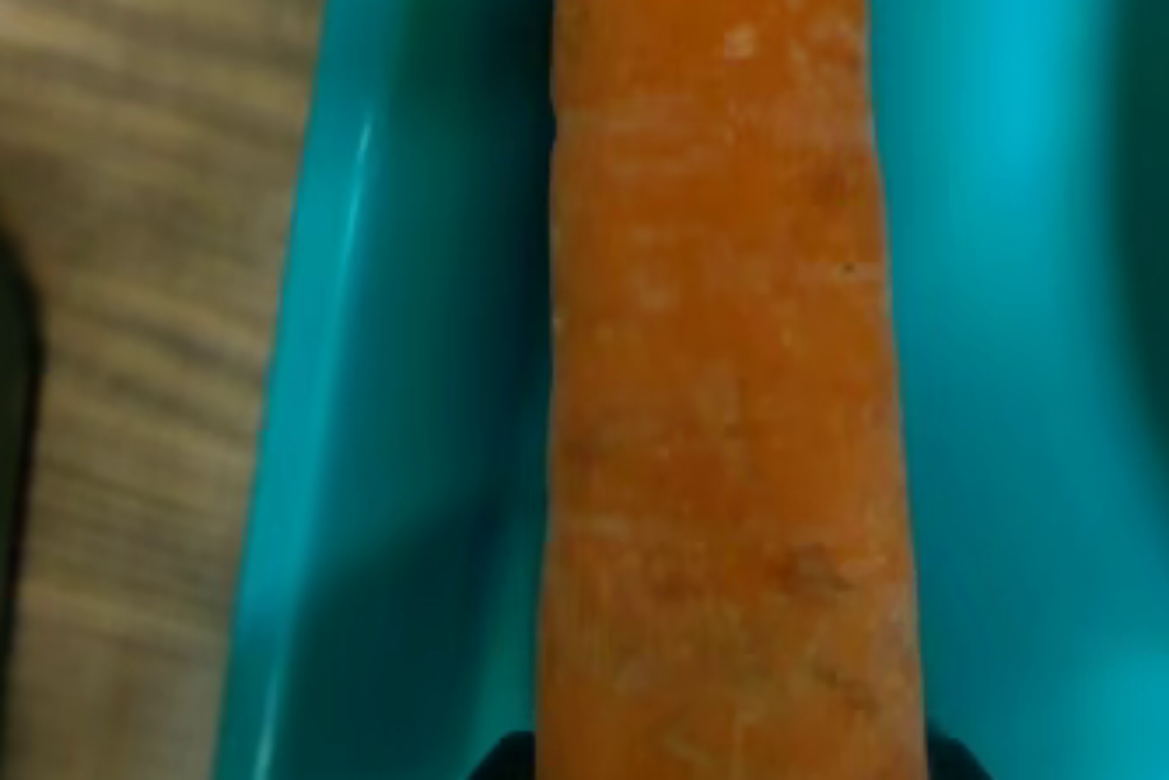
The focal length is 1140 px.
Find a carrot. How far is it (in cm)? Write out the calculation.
Position in the image: (729, 620)
Edges: (554, 388), (897, 388)
Size in pixels = 897 − 554 = 343 px
Physical size ≈ 2.2 cm
Distance = focal length × physical size / size in pixels = 1140 × 2.2 / 343 = 7.3 cm
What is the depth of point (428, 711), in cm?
9.4
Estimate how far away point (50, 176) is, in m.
0.094
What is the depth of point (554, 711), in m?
0.072
